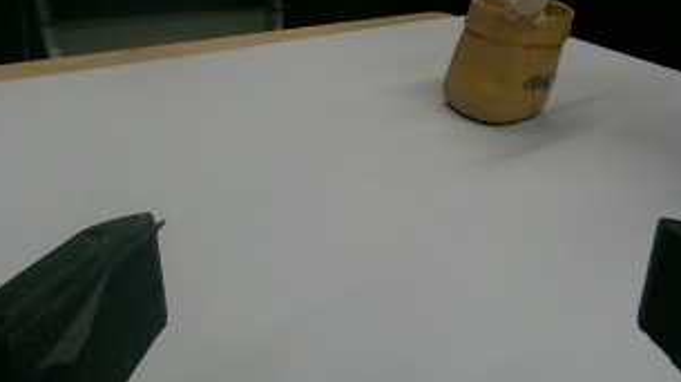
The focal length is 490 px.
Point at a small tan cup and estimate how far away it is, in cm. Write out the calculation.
Pixel: (505, 59)
Edge pixels: (459, 41), (554, 73)
Span in the image = sqrt((554 - 459)^2 + (73 - 41)^2) = 100 px
Physical span: about 7.3 cm
Depth = focal length * physical span / span in the image = 490 * 7.3 / 100 = 35.8 cm
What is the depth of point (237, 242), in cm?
22.9
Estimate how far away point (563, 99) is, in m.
0.418
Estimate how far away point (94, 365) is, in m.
0.066
